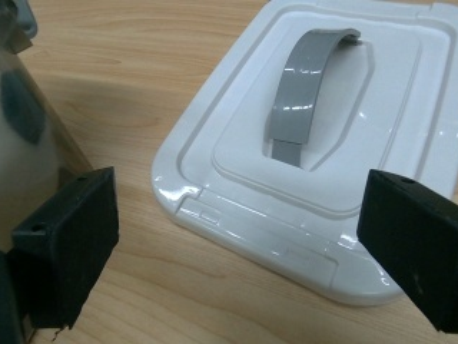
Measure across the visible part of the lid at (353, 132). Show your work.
Actual size: about 17.6 cm
Endpoints: (217, 66), (456, 183)
Apparent size = sqrt((456 - 217)^2 + (183 - 66)^2) = 266 px
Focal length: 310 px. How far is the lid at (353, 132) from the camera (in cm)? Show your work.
Distance = focal length * actual size / apparent size = 310 * 17.6 / 266 = 20.5 cm
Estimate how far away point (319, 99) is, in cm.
21.4
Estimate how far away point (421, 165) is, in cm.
17.5
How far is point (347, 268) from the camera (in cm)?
15.5
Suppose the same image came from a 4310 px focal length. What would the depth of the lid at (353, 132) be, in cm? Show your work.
Distance = focal length * actual size / apparent size = 4310 * 17.6 / 266 = 285.2 cm
